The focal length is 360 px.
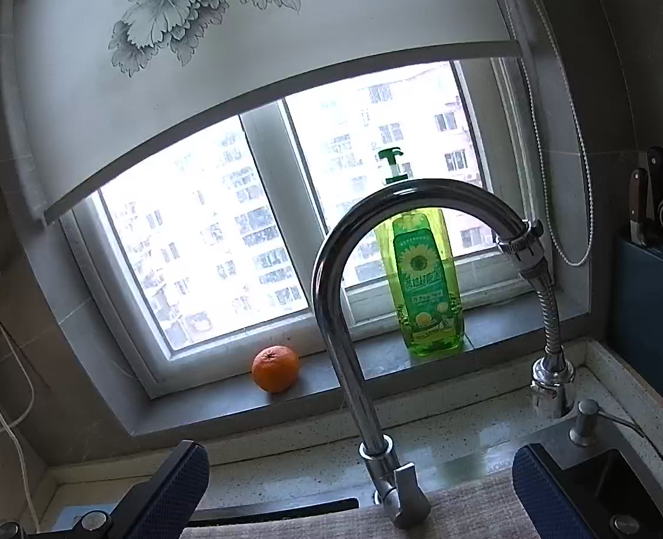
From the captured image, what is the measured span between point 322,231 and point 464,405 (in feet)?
1.102

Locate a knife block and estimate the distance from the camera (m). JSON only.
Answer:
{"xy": [662, 295], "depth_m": 0.308}

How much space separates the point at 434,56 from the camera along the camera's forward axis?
0.416m

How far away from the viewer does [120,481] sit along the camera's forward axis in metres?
0.535

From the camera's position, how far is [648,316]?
0.341 meters

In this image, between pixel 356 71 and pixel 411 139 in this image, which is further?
pixel 411 139

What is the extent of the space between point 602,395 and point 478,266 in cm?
29.3

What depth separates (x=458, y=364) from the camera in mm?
474

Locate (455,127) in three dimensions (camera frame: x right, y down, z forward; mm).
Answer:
(195, -242, 541)

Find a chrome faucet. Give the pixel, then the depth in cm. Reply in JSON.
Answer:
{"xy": [329, 309], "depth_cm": 28.0}

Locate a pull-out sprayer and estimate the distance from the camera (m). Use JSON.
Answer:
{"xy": [551, 376], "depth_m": 0.275}

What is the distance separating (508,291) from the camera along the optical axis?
560 millimetres

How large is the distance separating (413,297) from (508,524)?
297 millimetres

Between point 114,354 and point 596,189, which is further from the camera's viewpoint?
point 114,354

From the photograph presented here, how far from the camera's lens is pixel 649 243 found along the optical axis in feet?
1.109

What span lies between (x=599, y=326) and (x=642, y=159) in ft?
0.898

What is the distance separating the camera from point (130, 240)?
0.570 meters

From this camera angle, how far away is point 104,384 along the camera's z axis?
1.700ft

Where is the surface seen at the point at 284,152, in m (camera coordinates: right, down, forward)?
(-0.070, -0.174, 0.514)

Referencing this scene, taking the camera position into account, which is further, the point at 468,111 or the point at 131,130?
the point at 468,111
